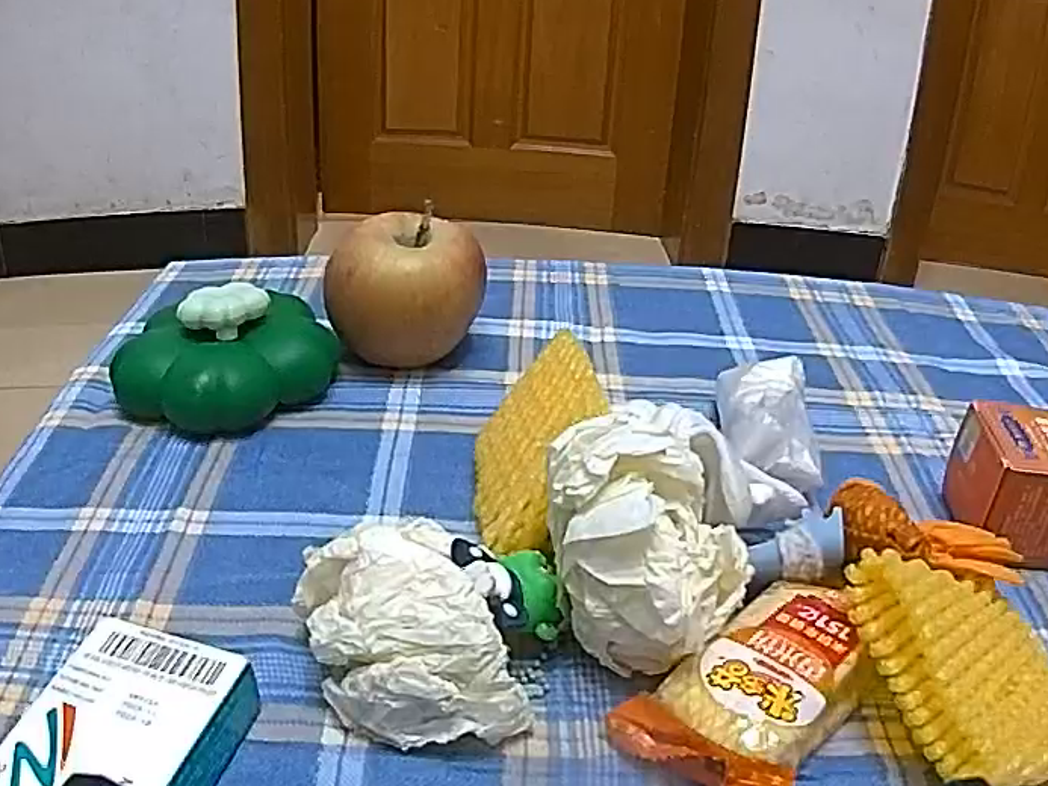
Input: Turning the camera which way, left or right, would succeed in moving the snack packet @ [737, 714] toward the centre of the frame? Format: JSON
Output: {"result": "right"}
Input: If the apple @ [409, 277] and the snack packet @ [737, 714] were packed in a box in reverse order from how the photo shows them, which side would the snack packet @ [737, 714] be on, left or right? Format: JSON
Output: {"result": "left"}
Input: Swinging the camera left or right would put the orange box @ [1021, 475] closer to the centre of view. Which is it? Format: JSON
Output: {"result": "right"}
